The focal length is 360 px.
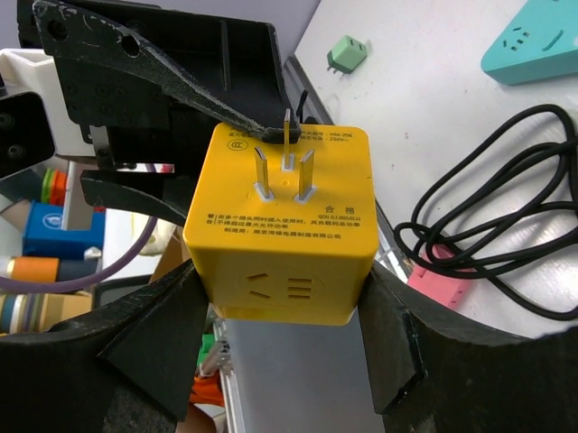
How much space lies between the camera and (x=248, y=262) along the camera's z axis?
0.109m

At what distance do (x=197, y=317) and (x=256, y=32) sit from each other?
0.130 m

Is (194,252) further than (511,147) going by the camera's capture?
No

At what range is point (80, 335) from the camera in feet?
0.209

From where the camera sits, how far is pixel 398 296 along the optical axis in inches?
3.68

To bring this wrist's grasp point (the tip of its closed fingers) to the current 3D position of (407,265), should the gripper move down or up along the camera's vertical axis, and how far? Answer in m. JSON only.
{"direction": "down", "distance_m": 0.041}

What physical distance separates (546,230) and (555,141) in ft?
0.252

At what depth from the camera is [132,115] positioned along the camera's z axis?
0.186 m

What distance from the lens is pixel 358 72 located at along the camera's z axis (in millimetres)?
541

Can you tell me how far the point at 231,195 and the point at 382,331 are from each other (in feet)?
0.202

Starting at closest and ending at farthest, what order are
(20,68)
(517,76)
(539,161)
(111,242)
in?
(20,68), (539,161), (517,76), (111,242)

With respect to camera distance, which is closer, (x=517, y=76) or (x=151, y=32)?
(x=151, y=32)

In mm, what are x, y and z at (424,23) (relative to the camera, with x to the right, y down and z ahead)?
(162, -241, 442)

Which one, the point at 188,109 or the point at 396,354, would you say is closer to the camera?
the point at 396,354

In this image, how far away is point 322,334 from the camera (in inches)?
20.82

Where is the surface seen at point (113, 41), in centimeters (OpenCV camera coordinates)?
(-7.6, -7.2, 14.6)

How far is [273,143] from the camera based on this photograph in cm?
12.9

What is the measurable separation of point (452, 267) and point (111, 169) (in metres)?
0.295

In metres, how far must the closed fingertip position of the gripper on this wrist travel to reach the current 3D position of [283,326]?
0.510

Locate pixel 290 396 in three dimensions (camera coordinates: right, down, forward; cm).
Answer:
(-0.9, 29.9, 57.7)

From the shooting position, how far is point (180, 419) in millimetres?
108

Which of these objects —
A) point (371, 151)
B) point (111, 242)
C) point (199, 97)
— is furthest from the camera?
point (111, 242)

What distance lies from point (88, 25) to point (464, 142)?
0.349 metres

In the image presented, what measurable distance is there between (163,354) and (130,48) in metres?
0.125

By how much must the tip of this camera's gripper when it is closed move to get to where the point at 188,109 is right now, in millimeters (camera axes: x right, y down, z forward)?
(-53, -76, 44)

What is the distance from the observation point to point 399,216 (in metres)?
0.436

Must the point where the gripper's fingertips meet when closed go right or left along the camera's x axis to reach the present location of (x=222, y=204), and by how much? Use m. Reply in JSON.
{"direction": "left", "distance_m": 0.018}
